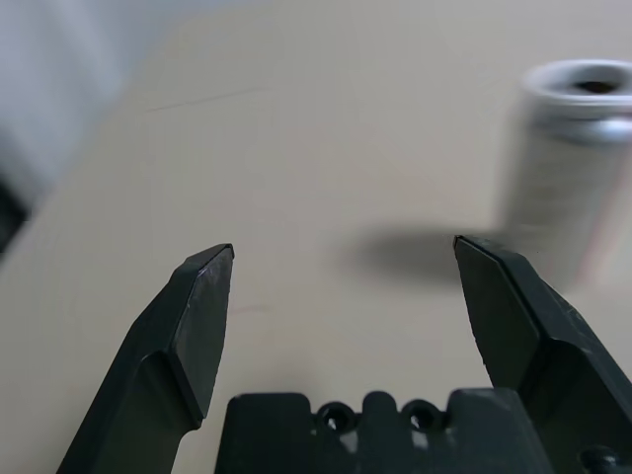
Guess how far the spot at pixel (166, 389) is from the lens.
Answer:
Approximately 0.082 metres
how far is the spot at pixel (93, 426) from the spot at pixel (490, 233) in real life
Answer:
Approximately 0.273 metres
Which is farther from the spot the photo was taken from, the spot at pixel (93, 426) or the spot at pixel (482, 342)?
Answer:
The spot at pixel (482, 342)
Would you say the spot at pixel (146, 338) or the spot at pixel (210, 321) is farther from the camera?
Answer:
The spot at pixel (210, 321)
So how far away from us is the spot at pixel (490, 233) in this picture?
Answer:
Approximately 0.281 metres
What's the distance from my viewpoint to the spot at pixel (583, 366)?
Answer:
Approximately 0.072 metres
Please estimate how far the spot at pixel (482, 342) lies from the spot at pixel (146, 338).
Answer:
Approximately 0.084 metres
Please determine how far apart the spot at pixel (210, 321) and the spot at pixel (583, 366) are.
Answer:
Approximately 0.083 metres
